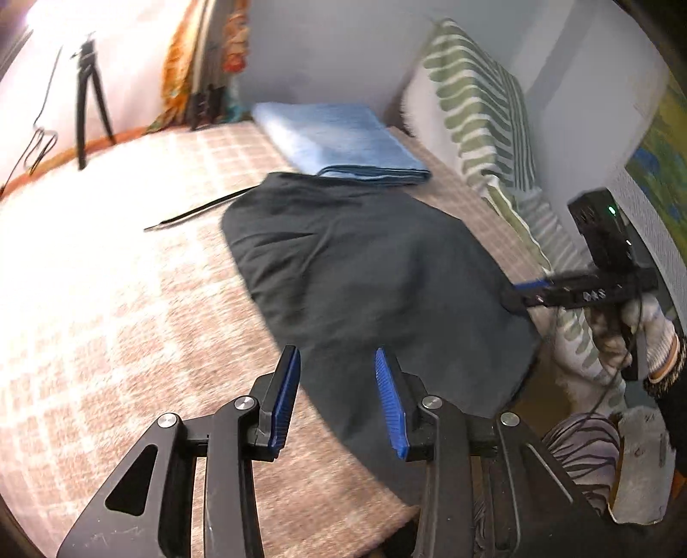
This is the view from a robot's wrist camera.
- From the camera's point of view, is pixel (560, 219) or pixel (194, 233) farther away?
= pixel (560, 219)
- How far are pixel (409, 104) and pixel (560, 219) from each other (centimetres)? Just the number.
= 79.1
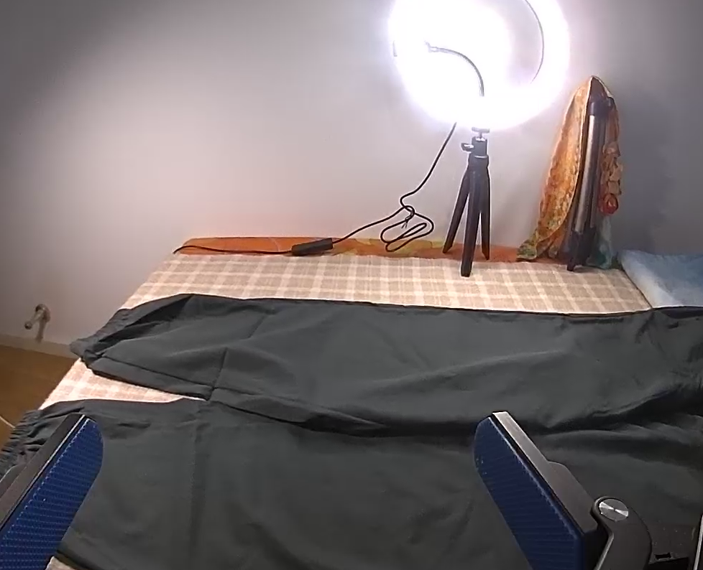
- From the camera's point of view, is pixel (602, 273) or pixel (246, 473) farther away?
= pixel (602, 273)
- How far are pixel (361, 426) and pixel (52, 230) from each other (centimetres)? Just the number.
= 79.4
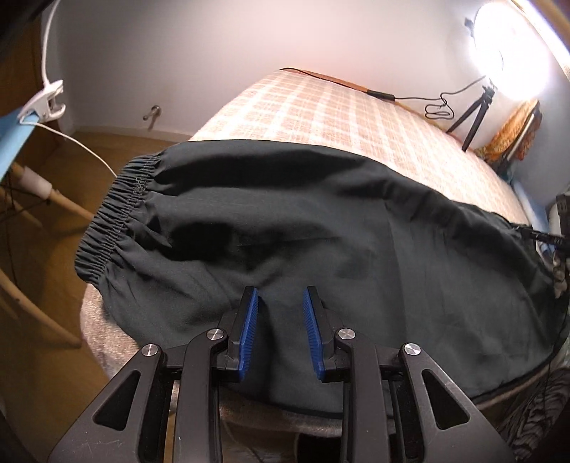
- From the camera's point of view, is pixel (367, 310) or pixel (446, 251) farther away?
= pixel (446, 251)
- How far are pixel (446, 251) and pixel (266, 197) from each other (centimetres)? Just the number.
= 16.6
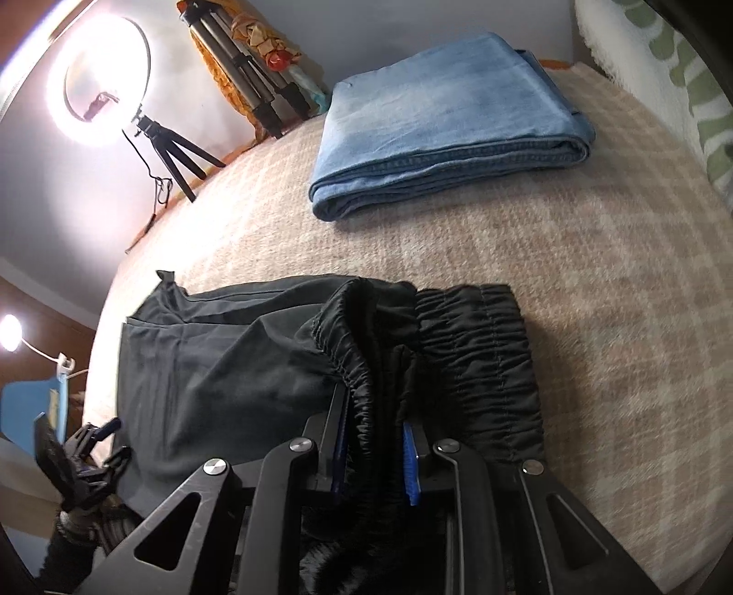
- From the camera's point of view, is pixel (584, 210) or pixel (155, 324) farther away?
= pixel (155, 324)
- How far are pixel (333, 175) and pixel (584, 210) from each other (centimetres)? Just the number.
= 18.5
